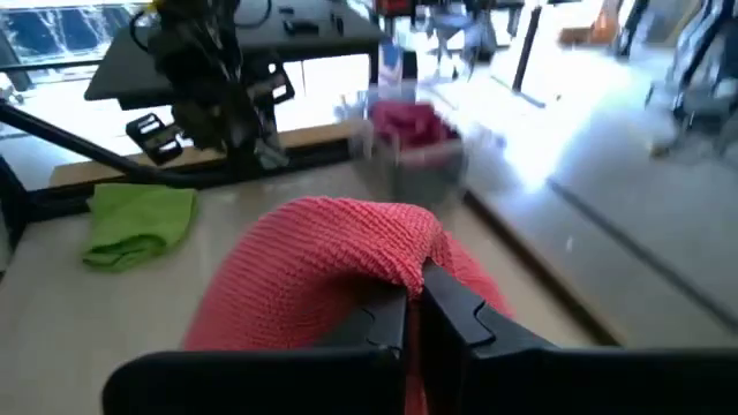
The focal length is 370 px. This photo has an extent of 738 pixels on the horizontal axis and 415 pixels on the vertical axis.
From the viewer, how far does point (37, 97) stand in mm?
2710

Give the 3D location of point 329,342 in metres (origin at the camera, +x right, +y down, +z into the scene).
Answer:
(-0.008, 0.022, 0.061)

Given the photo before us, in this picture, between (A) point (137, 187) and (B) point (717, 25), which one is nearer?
(A) point (137, 187)

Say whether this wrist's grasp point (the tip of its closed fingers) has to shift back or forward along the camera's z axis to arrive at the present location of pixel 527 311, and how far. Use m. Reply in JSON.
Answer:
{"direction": "forward", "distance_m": 0.404}

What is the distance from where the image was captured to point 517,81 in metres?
3.351

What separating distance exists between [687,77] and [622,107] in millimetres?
621

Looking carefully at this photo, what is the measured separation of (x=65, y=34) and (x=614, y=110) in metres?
4.295

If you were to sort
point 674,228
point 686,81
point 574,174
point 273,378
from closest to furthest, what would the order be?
point 273,378
point 674,228
point 574,174
point 686,81

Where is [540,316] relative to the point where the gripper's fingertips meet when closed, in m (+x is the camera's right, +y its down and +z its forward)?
(0.214, 0.128, 0.399)

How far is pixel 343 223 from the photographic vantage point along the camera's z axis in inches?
3.97

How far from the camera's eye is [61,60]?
9.368ft

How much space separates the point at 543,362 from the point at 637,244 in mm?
2197

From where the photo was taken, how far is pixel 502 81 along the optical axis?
338.4cm

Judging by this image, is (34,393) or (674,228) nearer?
(34,393)

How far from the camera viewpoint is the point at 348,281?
0.096 meters

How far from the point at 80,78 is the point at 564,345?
3705 mm

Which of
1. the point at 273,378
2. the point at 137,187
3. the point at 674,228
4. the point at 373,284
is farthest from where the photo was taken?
the point at 674,228

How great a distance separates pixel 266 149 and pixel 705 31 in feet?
12.294

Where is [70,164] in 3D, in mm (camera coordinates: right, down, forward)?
(-622, -92, 755)

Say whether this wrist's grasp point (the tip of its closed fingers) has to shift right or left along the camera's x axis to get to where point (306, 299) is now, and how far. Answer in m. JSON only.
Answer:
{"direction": "left", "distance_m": 0.029}

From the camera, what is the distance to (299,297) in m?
0.102

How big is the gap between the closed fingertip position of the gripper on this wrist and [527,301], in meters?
0.478

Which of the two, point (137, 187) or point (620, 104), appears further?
point (620, 104)

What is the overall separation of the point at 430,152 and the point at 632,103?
3.370m

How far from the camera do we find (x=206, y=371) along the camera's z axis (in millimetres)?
35

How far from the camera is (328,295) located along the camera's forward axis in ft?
0.331

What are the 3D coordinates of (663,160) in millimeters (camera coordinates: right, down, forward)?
(1879, -318, 2420)
